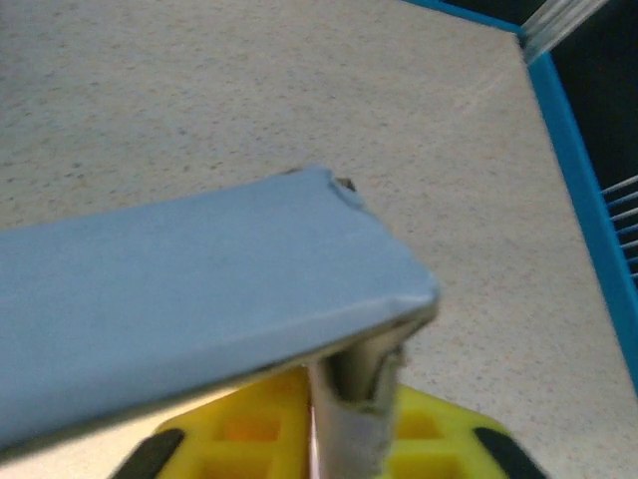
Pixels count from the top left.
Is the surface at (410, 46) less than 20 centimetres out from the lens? no
